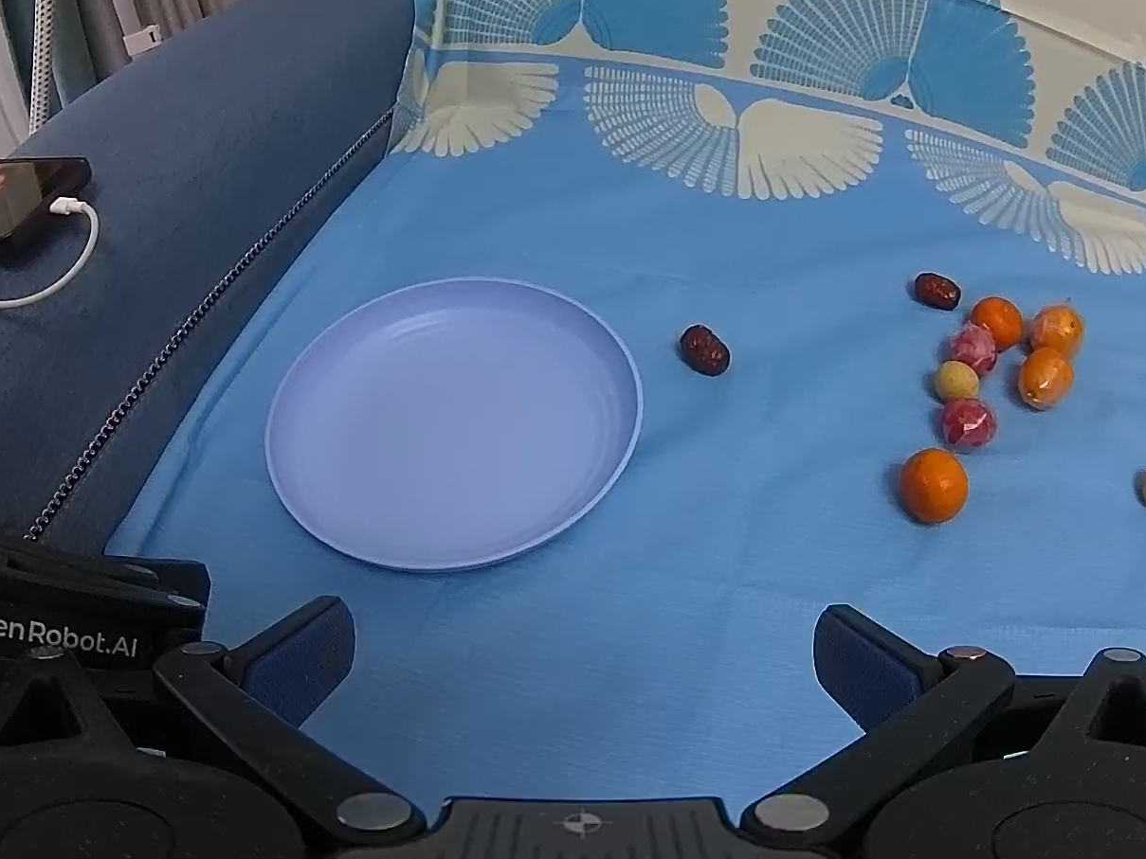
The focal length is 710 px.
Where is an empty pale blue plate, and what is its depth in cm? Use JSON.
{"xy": [454, 426], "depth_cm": 37.8}
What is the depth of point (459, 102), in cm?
61.5
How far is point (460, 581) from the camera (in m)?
0.322
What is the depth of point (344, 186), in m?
0.527
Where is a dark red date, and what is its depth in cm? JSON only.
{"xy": [702, 348], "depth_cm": 40.2}
